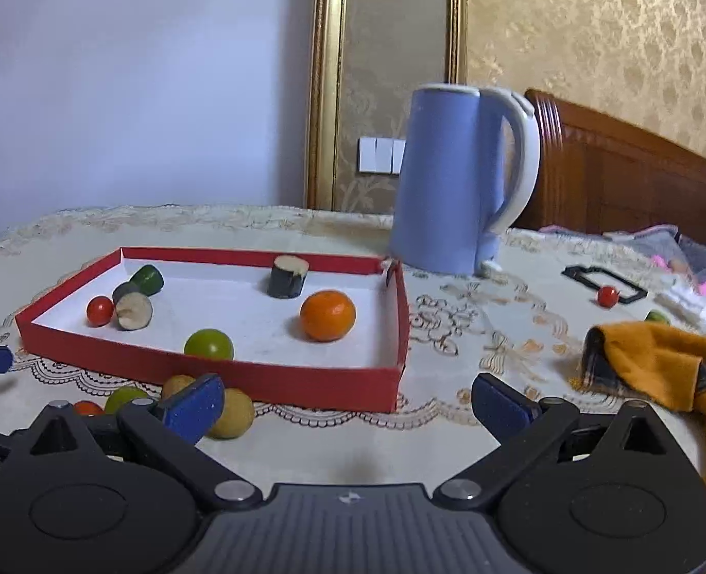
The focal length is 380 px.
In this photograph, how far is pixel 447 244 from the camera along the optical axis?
1.510 ft

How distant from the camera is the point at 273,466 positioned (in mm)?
191

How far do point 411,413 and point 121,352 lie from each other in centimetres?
20.0

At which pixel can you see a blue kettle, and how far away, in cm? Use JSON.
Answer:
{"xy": [451, 184], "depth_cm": 43.7}

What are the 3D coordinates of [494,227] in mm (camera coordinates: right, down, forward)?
(169, -71, 436)

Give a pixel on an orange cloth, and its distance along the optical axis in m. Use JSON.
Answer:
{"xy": [662, 364], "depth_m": 0.254}

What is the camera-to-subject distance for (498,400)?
4.08 inches

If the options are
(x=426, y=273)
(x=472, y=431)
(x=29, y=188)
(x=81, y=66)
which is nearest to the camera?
(x=472, y=431)

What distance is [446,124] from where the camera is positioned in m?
0.419

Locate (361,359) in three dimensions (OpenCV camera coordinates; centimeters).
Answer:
(0.6, 5.5, 29.1)

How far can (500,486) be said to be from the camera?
5.7cm

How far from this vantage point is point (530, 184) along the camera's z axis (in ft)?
1.281

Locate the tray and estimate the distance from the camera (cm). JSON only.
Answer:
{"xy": [302, 385], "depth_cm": 22.5}

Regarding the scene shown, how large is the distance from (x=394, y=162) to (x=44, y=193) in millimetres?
1097

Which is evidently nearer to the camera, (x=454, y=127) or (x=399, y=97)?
(x=454, y=127)

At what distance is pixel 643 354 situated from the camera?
26.4 centimetres

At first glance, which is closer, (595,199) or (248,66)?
(248,66)

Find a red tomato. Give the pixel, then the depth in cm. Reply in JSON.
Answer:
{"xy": [608, 296], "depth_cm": 39.4}

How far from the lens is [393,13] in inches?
32.75

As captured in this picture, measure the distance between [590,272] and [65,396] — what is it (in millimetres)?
650

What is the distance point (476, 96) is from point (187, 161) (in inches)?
33.60
